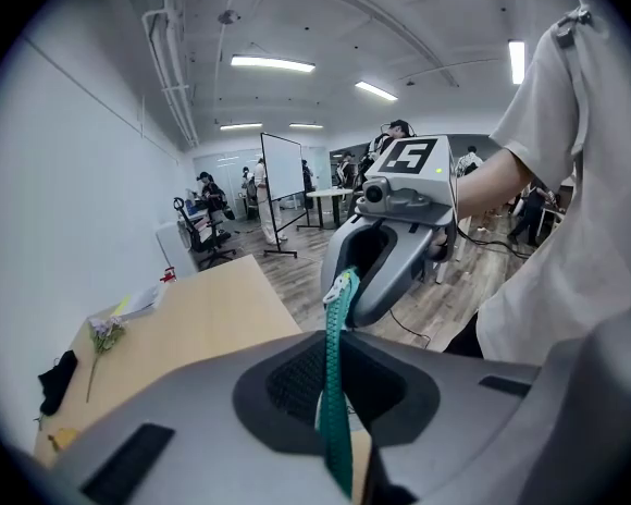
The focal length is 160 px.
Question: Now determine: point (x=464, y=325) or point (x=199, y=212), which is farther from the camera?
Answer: point (x=199, y=212)

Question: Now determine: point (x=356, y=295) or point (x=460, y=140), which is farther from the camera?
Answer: point (x=460, y=140)

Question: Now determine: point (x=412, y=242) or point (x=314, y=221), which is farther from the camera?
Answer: point (x=314, y=221)

